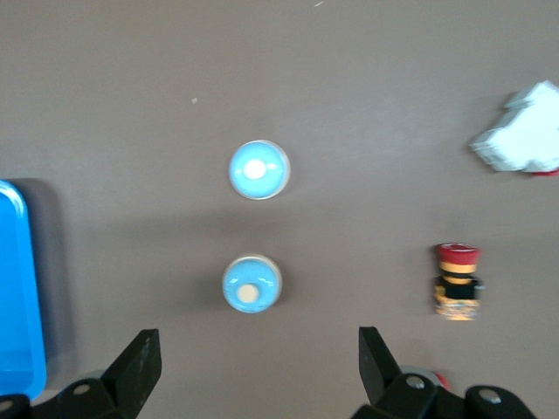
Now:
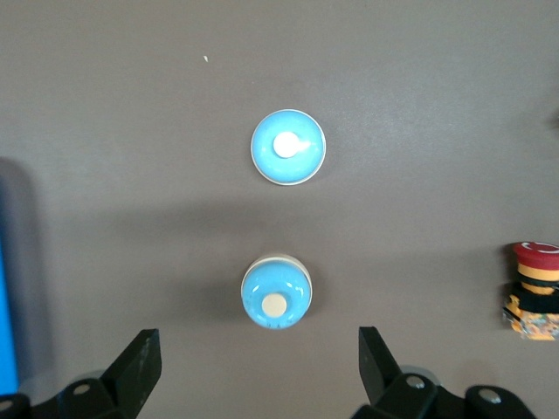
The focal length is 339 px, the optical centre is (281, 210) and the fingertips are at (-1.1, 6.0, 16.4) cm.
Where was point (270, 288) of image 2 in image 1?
[245, 281]
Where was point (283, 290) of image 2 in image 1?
[255, 282]
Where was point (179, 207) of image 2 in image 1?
[174, 217]
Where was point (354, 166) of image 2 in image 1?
[312, 183]
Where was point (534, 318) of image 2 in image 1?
[453, 303]
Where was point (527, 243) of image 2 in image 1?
[448, 245]
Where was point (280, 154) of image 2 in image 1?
[250, 176]
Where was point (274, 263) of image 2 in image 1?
[248, 261]
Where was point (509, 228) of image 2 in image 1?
[435, 232]
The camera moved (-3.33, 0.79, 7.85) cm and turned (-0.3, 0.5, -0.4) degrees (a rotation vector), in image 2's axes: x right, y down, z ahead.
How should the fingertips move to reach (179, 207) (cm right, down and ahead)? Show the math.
Match in image 1: (174, 217)
Lens distortion: small
Corrected for the turn = (174, 217) rotated by (0.3, -0.5, 0.4) degrees = (171, 214)
Shift in x = 171 − 179 = -8 px, too small to triangulate
Depth by eye ≈ 30.9 cm
Right of the camera = (x − centre x) × depth / focal length = (179 − 281) × 30.9 / 339 = -9.3 cm
Down from the camera = (y − centre y) × depth / focal length = (207 − 210) × 30.9 / 339 = -0.3 cm
From the fingertips = (right, down, depth) − fingertips = (-9.3, -0.3, 30.9) − (-1.1, 6.0, 16.4) = (-8.2, -6.3, 14.5) cm
Between the fingers? no
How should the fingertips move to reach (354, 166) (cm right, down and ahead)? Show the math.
Match in image 1: (312, 183)
Lens distortion: small
Corrected for the turn = (312, 183) rotated by (0.3, -0.5, 0.4) degrees = (309, 181)
Shift in x = 309 − 354 = -45 px
Pixels from centre = 309 − 281 = 28 px
Depth = (focal length × move right − pixels from centre × move ahead) / shift = (339 × (-3.33) − 28 × 7.85) / (-45) = (-1128.87 − 219.8) / (-45) = -1348.67 / (-45) = 30.0 cm
Right of the camera = (x − centre x) × depth / focal length = (354 − 281) × 30.0 / 339 = 6.5 cm
Down from the camera = (y − centre y) × depth / focal length = (166 − 210) × 30.0 / 339 = -3.9 cm
From the fingertips = (right, down, depth) − fingertips = (6.5, -3.9, 30.0) − (-1.1, 6.0, 16.4) = (7.6, -9.9, 13.6) cm
Between the fingers? no
